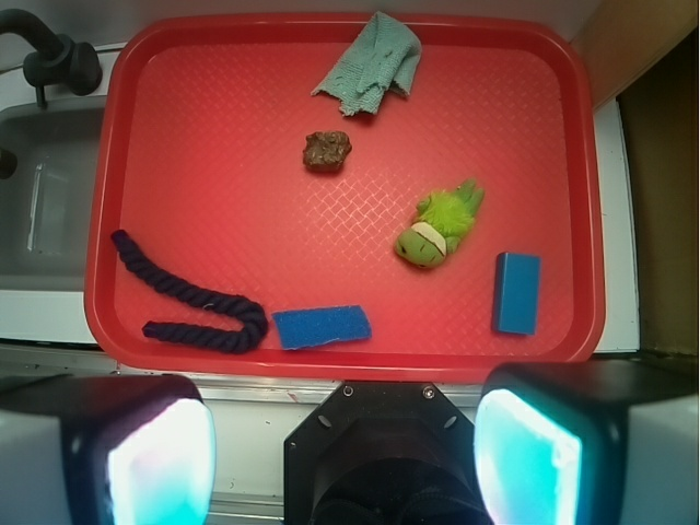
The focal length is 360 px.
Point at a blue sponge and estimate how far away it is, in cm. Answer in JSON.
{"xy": [321, 325], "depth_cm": 27.4}
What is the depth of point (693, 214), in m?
0.242
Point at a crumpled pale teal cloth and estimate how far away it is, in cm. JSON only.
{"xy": [372, 63], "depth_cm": 29.1}
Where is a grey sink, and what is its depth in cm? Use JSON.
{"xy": [49, 208], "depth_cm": 30.5}
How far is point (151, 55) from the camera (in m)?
0.310
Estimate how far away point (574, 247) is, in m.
0.289
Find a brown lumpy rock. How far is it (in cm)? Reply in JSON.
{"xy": [327, 149], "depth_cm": 28.6}
